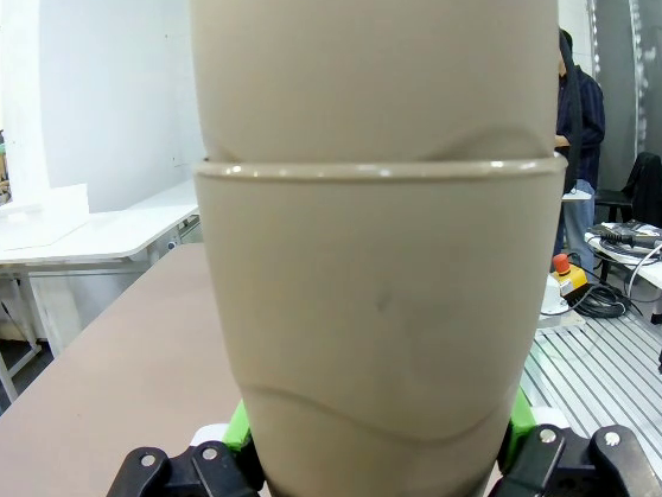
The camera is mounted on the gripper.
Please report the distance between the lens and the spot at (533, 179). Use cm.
6.1 cm.
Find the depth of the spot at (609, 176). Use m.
3.428 m.
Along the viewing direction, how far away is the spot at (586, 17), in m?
3.329 m.
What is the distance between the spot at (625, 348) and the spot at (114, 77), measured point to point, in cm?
271.7 cm.
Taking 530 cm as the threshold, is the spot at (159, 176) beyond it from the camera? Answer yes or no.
No.
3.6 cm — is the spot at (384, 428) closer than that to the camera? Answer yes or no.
No.
